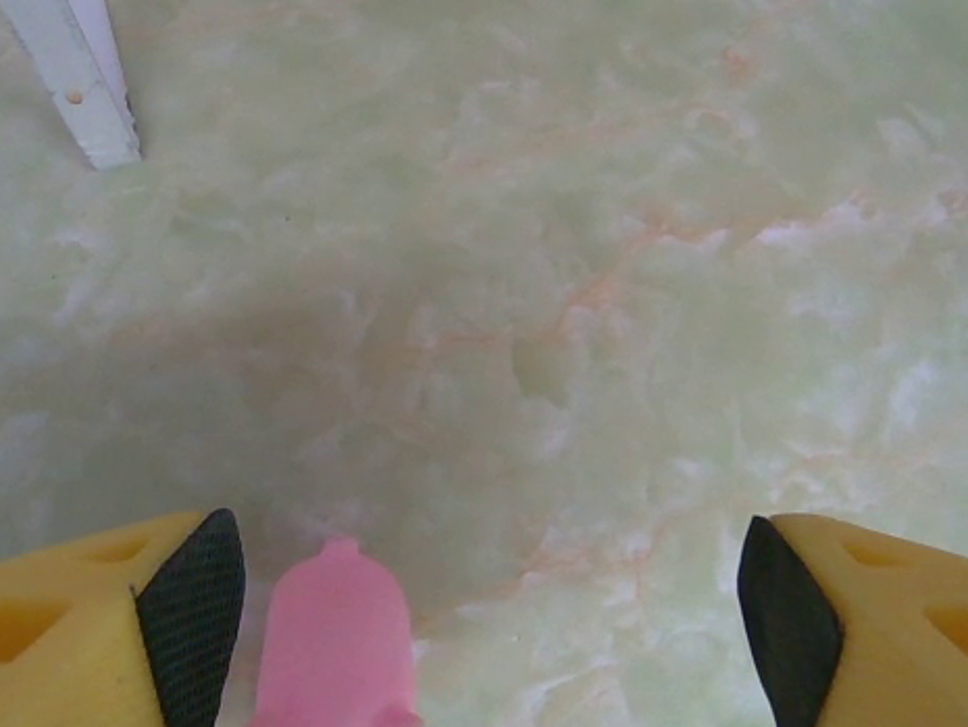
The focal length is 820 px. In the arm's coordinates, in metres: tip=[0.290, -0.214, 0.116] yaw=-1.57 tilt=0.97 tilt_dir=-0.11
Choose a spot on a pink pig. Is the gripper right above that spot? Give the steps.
Pink pig: at (334, 648)
Going straight down, the gripper lands at: (421, 566)
Gap right in the image ~ -0.018 m
Gap up in the image ~ -0.017 m
Image right, in the arm's axes = (cos(yaw), sin(yaw)) = (cos(-1.57), sin(-1.57)) = (0.001, -1.000)
Image up, in the arm's axes = (-sin(yaw), cos(yaw)) = (1.000, 0.001)
Move = gap right * image right + gap up * image up = -0.018 * (0.001, -1.000) + (-0.017) * (1.000, 0.001) = (-0.017, 0.018) m
Target = tip + move = (0.290, -0.214) + (-0.017, 0.018) = (0.273, -0.196) m
Length of the move = sqrt((-0.017)**2 + 0.018**2) = 0.025 m
Lined up (within 0.02 m)? 0.025 >= 0.02, so no
